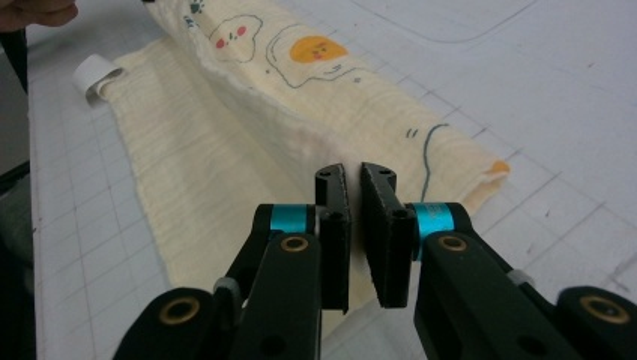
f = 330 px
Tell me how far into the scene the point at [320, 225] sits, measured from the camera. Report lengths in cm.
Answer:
Estimated at 7.9 cm.
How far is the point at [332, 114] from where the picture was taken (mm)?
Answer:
Roughly 189 mm from the viewpoint.
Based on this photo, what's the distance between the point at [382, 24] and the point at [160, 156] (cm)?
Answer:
My estimate is 18.0 cm.
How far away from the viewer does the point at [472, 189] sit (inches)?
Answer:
Estimated at 5.7 in.
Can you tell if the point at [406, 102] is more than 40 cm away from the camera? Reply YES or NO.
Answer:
NO
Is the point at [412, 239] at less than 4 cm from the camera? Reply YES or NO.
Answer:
NO
